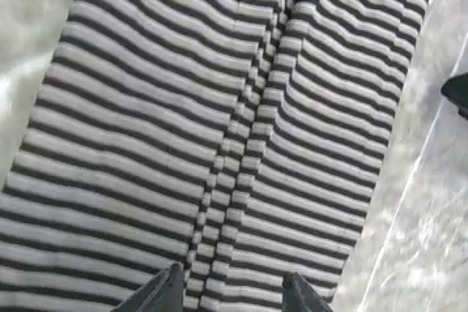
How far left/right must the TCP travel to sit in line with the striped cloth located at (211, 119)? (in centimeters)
1.7 cm to the left.
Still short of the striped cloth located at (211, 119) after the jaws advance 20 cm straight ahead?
No
